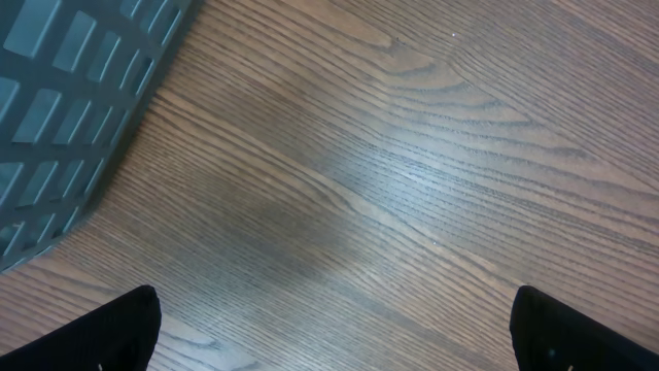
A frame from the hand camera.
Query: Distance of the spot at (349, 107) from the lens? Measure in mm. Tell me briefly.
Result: The spot at (349, 107) sits about 269 millimetres away.
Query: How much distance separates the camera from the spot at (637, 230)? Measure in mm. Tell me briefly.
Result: 284 millimetres.
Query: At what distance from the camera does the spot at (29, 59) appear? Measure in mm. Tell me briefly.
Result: The spot at (29, 59) sits about 126 millimetres away.
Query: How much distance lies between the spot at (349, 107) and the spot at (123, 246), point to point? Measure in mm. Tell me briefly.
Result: Around 215 millimetres.
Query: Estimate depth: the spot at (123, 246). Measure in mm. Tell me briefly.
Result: Looks like 268 millimetres.
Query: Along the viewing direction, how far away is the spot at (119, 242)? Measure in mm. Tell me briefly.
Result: Close to 268 millimetres.
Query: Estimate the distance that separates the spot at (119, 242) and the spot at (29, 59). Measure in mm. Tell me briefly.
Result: Around 179 millimetres.
